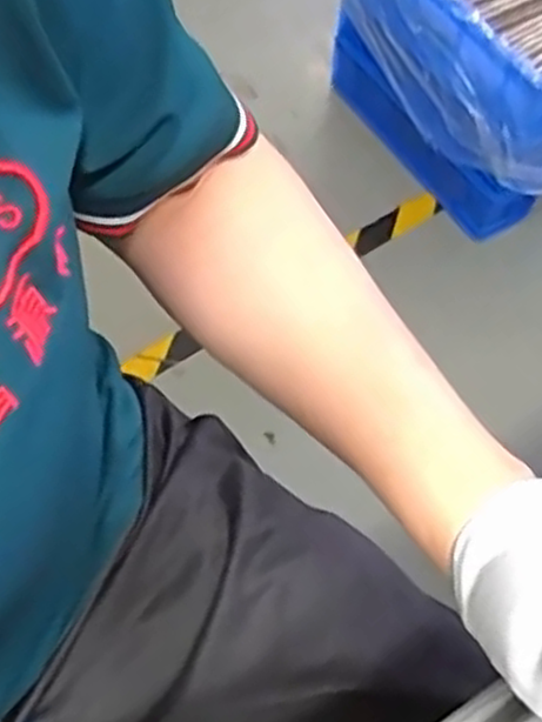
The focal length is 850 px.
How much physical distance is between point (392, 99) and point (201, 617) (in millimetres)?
962

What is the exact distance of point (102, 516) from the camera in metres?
0.420

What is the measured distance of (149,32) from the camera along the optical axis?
27.9 centimetres

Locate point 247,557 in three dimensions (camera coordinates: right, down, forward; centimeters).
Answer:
(-1.2, 9.7, 42.5)

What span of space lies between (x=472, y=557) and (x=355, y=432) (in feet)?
0.213

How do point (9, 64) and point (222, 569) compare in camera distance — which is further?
point (222, 569)

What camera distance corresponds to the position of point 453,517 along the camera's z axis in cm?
30.1

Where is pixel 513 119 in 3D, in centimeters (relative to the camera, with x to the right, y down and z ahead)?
(29.8, -29.8, 104.3)

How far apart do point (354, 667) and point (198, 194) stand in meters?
0.230

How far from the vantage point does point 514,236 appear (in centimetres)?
156.2

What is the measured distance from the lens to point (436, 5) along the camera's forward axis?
106.5 cm

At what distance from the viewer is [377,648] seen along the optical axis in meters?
0.410

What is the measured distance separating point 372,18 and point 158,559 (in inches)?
36.05

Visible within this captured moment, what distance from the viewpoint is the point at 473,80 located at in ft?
3.489

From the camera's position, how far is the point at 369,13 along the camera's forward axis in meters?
1.133

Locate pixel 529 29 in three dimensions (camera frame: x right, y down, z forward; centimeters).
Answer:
(34.6, -44.3, 113.0)

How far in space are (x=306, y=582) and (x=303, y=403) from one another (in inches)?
4.92

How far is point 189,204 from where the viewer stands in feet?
1.117

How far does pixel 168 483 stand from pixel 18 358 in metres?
0.236
